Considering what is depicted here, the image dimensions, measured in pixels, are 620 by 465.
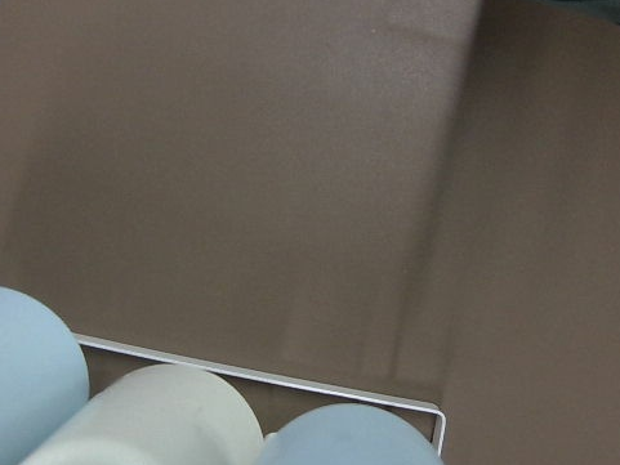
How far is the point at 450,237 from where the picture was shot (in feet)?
1.028

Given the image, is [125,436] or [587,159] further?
[587,159]

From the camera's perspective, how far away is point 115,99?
0.318 meters

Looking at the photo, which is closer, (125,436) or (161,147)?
(125,436)

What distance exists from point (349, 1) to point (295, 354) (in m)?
0.189

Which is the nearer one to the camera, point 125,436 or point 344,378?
point 125,436

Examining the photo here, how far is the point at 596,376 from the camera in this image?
0.310m

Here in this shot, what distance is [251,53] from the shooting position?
318 millimetres

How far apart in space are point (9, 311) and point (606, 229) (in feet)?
0.925

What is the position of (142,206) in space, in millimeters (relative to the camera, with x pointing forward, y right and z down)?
(316, -89, -14)

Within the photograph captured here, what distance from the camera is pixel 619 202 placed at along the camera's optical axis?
1.027 ft

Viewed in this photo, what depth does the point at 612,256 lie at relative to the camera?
0.312 m

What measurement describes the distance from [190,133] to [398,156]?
0.111m

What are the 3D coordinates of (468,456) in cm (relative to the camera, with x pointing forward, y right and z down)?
(30.9, 8.3, 11.7)

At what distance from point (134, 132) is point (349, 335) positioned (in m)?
0.157

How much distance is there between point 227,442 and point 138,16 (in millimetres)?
234

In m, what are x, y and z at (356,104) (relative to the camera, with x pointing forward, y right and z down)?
(0.316, 0.025, -0.068)

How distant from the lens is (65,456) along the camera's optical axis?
0.155 metres

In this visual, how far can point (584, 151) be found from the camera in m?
0.314

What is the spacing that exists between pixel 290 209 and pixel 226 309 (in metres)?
0.063

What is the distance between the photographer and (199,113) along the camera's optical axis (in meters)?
0.317
